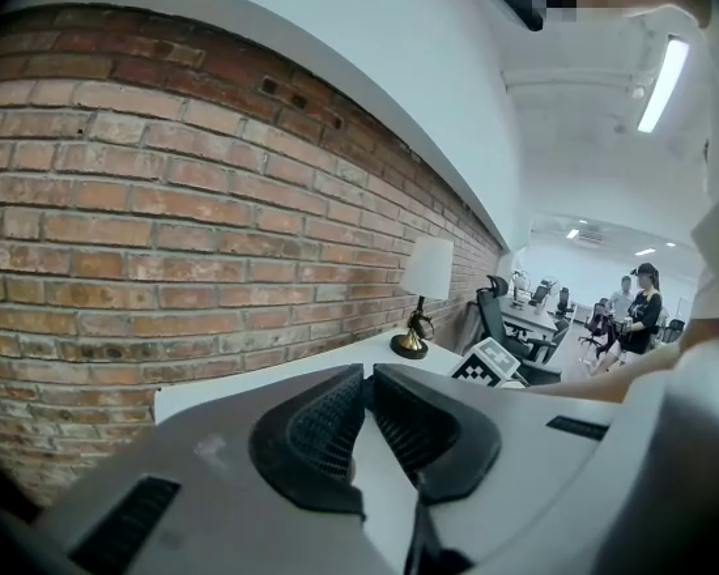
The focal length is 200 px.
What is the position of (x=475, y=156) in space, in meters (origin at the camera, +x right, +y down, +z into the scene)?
(0.539, -0.601, 0.719)

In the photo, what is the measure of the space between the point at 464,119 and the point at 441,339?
54.33 inches

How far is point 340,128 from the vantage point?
0.421m

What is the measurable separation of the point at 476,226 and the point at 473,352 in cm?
146.2

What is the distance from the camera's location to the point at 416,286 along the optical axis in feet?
1.797

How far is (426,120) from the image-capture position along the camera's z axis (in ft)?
1.414

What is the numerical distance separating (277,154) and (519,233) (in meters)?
3.192

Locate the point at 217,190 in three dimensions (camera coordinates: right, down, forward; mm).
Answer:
(-271, -179, 303)

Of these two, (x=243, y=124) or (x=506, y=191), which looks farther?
(x=506, y=191)

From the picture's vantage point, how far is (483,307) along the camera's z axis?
113.8cm

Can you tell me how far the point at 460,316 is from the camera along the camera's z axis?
1647 millimetres

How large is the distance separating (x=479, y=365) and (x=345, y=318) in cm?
45.7

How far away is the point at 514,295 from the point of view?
2443 mm

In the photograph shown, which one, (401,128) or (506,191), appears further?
(506,191)

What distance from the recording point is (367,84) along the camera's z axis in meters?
0.300

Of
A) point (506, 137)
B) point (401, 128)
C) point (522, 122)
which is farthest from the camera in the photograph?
point (522, 122)

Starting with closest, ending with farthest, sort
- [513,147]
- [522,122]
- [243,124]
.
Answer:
[243,124]
[513,147]
[522,122]

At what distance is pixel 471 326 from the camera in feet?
5.780

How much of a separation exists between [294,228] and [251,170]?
158 mm

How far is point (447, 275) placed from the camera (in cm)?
56.2

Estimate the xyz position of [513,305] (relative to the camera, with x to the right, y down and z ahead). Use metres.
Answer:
(1.652, 0.223, 1.822)

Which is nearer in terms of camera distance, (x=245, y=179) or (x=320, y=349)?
(x=245, y=179)

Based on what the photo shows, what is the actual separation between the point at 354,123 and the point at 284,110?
207mm
